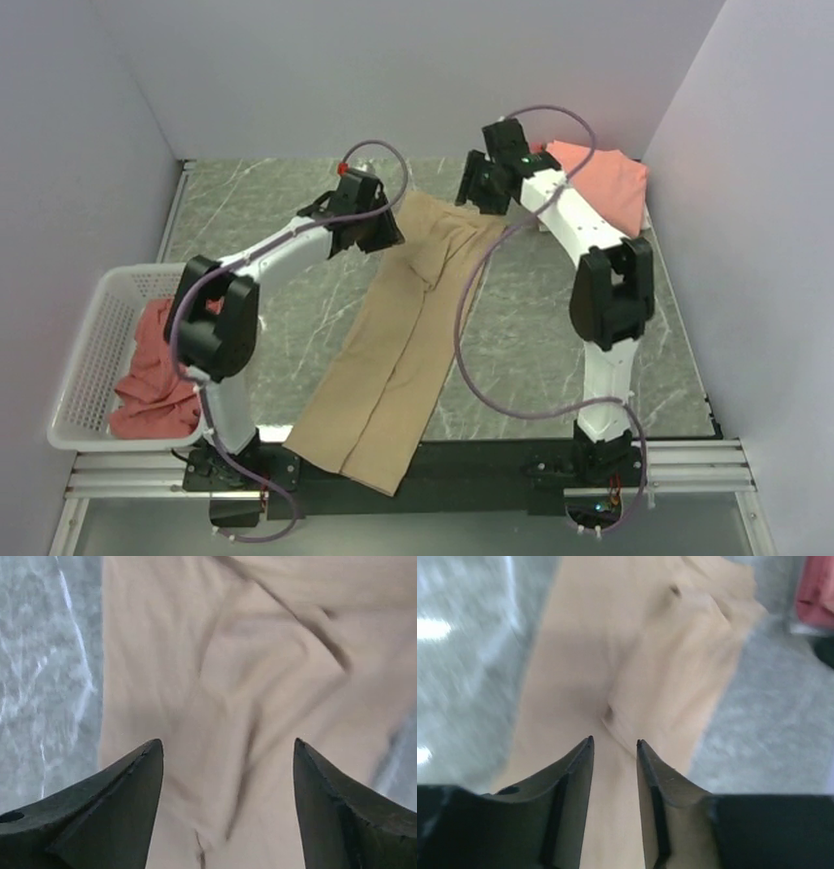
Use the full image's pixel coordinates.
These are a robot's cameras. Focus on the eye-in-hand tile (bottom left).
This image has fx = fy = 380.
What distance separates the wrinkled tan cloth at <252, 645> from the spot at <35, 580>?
19.9 centimetres
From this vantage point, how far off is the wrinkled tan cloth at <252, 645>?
26.4 centimetres
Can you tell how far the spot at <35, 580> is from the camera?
32.9 centimetres
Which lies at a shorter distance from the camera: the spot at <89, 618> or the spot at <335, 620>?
the spot at <335, 620>
